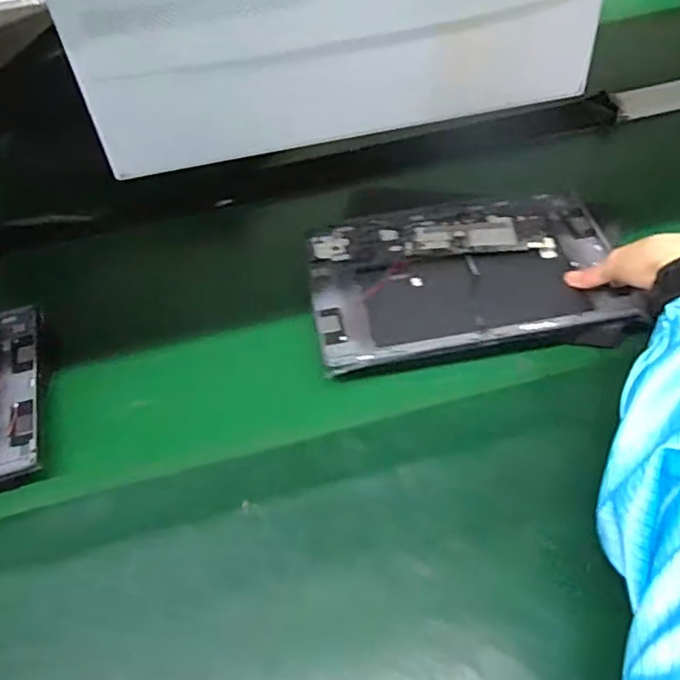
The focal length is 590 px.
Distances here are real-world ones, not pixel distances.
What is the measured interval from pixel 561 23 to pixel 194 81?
30.9 centimetres

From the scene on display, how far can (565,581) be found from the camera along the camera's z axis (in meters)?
0.383

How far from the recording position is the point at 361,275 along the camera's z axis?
519 millimetres

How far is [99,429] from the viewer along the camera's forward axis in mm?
439

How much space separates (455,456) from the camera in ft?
1.445

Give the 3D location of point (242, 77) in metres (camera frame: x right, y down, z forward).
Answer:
(-0.081, -0.216, 0.508)

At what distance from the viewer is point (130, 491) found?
410 mm

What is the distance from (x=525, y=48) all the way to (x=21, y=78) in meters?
0.528

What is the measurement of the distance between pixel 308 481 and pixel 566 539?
0.593ft

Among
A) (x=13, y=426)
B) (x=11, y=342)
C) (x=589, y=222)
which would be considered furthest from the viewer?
(x=589, y=222)

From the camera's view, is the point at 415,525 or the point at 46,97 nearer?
the point at 415,525

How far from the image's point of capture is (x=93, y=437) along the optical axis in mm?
434

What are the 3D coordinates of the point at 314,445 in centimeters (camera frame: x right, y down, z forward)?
(-1.9, 7.9, 43.5)

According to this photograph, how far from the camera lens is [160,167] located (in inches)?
21.21

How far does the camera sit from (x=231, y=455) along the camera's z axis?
1.411ft

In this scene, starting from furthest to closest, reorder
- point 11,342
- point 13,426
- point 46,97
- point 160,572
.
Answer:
point 46,97
point 11,342
point 13,426
point 160,572

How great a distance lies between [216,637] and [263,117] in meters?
0.421

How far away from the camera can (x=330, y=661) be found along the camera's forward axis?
372mm

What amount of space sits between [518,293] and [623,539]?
0.827 ft

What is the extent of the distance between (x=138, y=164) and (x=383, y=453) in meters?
0.333

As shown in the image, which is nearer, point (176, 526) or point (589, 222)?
point (176, 526)

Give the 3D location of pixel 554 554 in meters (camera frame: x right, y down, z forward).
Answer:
(0.143, 0.145, 0.395)
